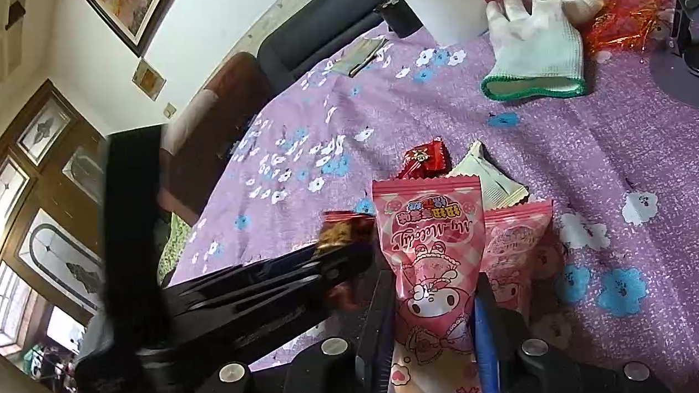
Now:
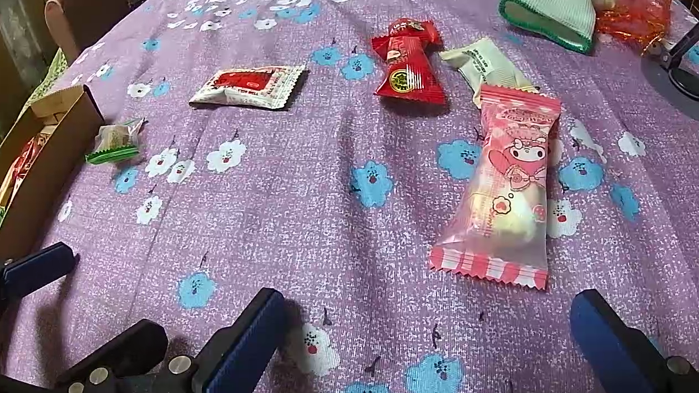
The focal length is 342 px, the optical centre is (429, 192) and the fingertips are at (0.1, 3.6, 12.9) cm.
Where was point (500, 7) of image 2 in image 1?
[485, 91]
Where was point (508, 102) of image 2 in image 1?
[502, 223]
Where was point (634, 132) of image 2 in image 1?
[644, 184]
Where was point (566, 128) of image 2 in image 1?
[556, 232]
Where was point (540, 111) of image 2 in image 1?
[530, 222]
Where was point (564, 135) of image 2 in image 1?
[555, 241]
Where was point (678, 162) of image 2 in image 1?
out of view
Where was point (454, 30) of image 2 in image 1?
[453, 139]
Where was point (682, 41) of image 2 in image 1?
[676, 16]
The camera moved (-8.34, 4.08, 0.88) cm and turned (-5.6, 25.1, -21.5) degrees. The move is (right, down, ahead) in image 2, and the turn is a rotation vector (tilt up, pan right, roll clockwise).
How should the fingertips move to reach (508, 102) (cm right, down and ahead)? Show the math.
In image 1: (502, 223)
Lens distortion: small
With the camera's turn undone = (502, 223) rotated by (5.6, -25.1, 21.5) degrees = (343, 186)
Parallax in x = 343 - 508 = -165 px
Pixels from centre = 343 - 429 = -86 px
Depth = (focal length * move right - pixels from centre * move ahead) / parallax = (342 * (-8.34) - (-86) * 0.88) / (-165) = (-2852.28 - (-75.68)) / (-165) = -2776.6 / (-165) = 16.8 cm
Right of the camera ~ 4.1 cm
Down from the camera ~ -4.6 cm
Offset = (right, down, depth) - fingertips = (4.1, -4.6, 16.8) - (0.1, 3.6, 12.9) = (4.0, -8.2, 3.9) cm
Between the fingers? no
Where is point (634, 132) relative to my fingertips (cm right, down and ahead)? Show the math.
In image 1: (644, 184)
Lens distortion: large, but it has little effect on this depth
With the camera's turn undone = (644, 184) rotated by (5.6, -25.1, 21.5) degrees = (470, 197)
Parallax in x = 470 - 634 = -164 px
Pixels from centre = 470 - 429 = 41 px
Depth = (focal length * move right - pixels from centre * move ahead) / parallax = (342 * (-8.34) - 41 * 0.88) / (-164) = (-2852.28 - 36.08) / (-164) = -2888.36 / (-164) = 17.6 cm
Right of the camera ~ 12.4 cm
Down from the camera ~ -3.6 cm
Offset = (right, down, depth) - fingertips = (12.4, -3.6, 17.6) - (0.1, 3.6, 12.9) = (12.3, -7.2, 4.7) cm
Between the fingers? no
